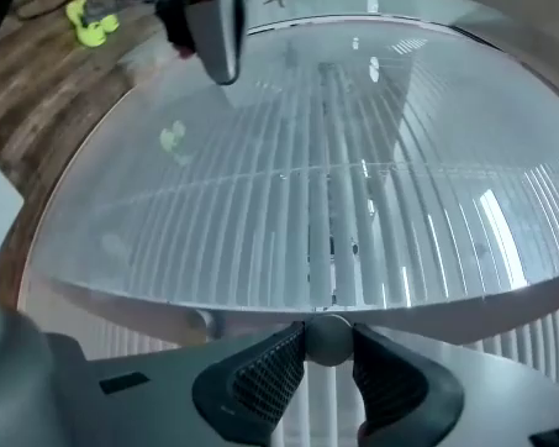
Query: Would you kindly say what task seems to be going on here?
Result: Gripping a round knob
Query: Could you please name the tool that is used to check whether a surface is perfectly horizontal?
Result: A spirit level
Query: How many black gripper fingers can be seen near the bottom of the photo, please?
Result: Two black fingers
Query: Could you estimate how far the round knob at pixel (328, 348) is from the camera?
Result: Around 9.8 cm.
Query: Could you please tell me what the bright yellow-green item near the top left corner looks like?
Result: It looks like a brightly coloured shoe.
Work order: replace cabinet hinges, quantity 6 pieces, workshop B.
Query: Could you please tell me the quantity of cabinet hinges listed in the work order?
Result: The work order lists 6 pieces.
